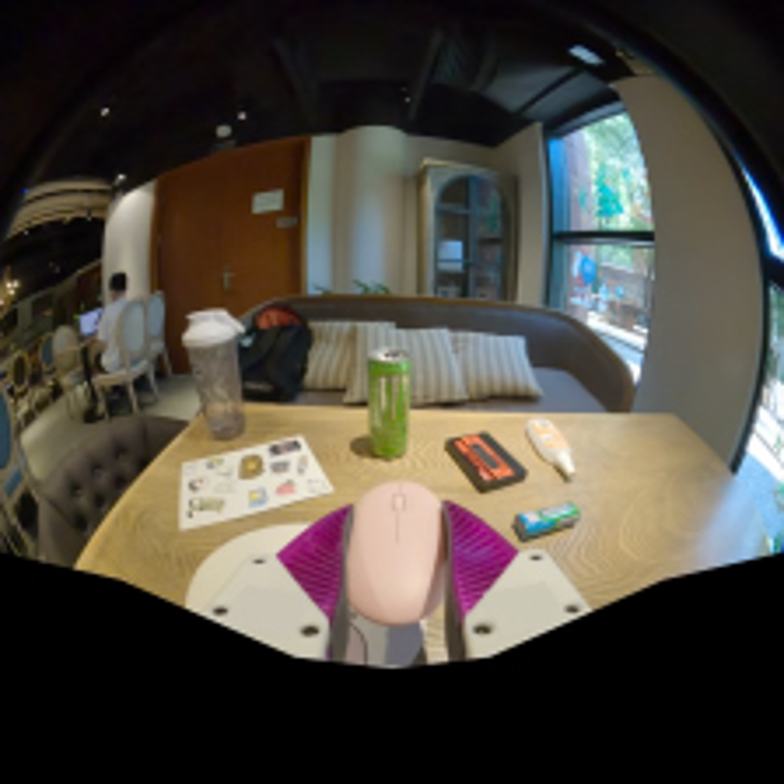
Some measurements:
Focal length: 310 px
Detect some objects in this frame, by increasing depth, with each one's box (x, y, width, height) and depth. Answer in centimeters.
- battery pack: [511, 500, 70, 42], 29.1 cm
- green soda can: [368, 346, 42, 112], 39.2 cm
- clear plastic shaker bottle: [182, 308, 63, 133], 39.8 cm
- sticker sheet: [178, 438, 154, 90], 40.0 cm
- black and red cassette tape: [444, 434, 84, 60], 40.1 cm
- white glue bottle: [525, 416, 49, 64], 47.1 cm
- striped pillow: [343, 322, 126, 84], 116.0 cm
- striped pillow: [452, 332, 90, 67], 119.6 cm
- black backpack: [238, 301, 74, 101], 127.7 cm
- gray sofa: [284, 294, 350, 119], 127.9 cm
- striped pillow: [304, 322, 53, 66], 131.1 cm
- glass door cabinet: [420, 161, 98, 140], 223.3 cm
- white chair: [144, 290, 28, 88], 225.2 cm

